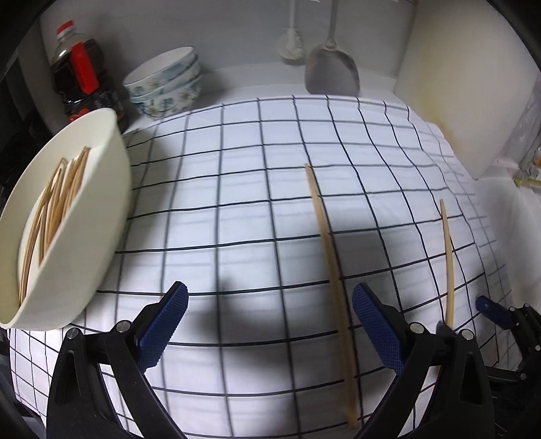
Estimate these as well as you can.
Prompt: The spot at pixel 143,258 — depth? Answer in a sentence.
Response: It's roughly 15.6 cm from the lens.

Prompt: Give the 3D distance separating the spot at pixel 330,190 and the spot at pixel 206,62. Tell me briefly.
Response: Roughly 31.7 cm in a straight line.

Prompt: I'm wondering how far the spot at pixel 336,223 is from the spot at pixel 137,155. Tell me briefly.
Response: approx 24.9 cm

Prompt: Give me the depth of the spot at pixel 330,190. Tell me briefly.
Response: Approximately 19.1 cm.

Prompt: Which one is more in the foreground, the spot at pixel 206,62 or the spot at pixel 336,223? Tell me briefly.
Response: Should be the spot at pixel 336,223.

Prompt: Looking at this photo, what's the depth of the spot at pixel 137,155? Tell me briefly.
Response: About 21.8 cm.

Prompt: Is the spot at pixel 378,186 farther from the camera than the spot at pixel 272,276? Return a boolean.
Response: true

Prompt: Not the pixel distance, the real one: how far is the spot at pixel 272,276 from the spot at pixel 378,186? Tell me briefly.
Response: Looks like 14.2 cm.

